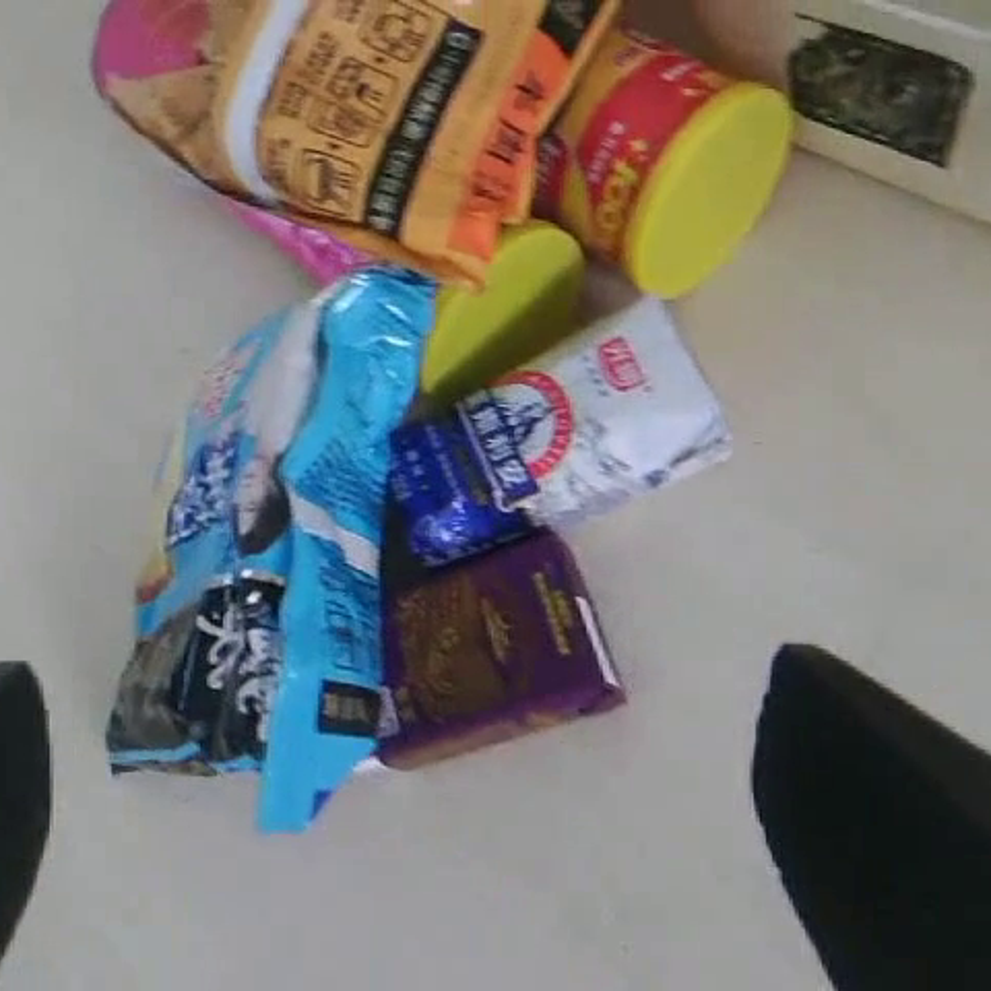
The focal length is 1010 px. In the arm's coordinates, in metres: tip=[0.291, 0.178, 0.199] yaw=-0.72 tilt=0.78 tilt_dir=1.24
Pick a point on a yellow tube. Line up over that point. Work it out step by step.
Yellow tube: at (651, 178)
Where the gripper would land: (625, 796)
Offset right in the picture ≈ 0.027 m
Offset up in the picture ≈ 0.168 m
Picture right, in the arm's axes = (cos(yaw), sin(yaw)) = (cos(-0.72), sin(-0.72)) = (0.752, -0.659)
Picture up, in the arm's axes = (-sin(yaw), cos(yaw)) = (0.659, 0.752)
Move = offset right × picture right + offset up × picture up = 0.027 × (0.752, -0.659) + 0.168 × (0.659, 0.752) = (0.131, 0.109) m
New position = tip + move = (0.291, 0.178) + (0.131, 0.109) = (0.422, 0.287) m
Distance to move = √(0.131² + 0.109²) = 0.170 m
Lined up to begin with (within 0.02 m)? 0.170 ≥ 0.02, so no
